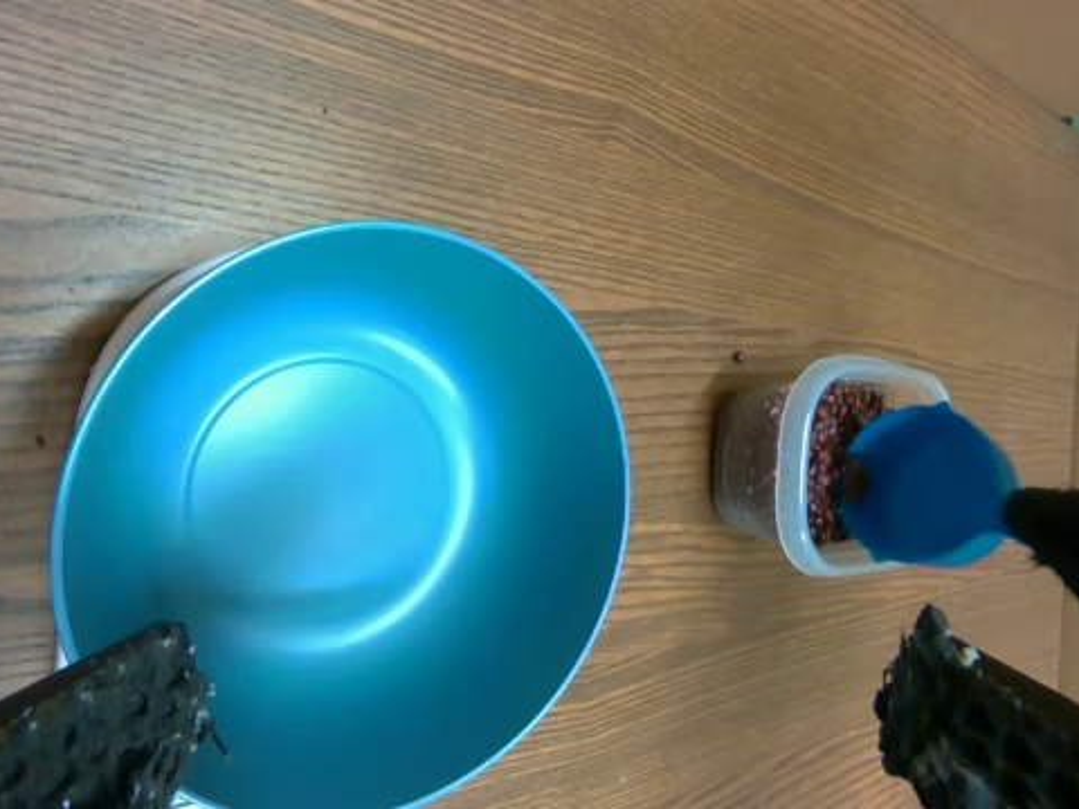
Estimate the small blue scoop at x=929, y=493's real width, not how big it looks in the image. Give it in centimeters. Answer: 8.1 centimeters
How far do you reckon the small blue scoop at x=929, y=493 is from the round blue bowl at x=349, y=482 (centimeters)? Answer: 29.1 centimeters
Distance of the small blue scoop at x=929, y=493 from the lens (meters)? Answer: 0.377 meters
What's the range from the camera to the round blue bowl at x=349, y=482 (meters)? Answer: 0.264 meters
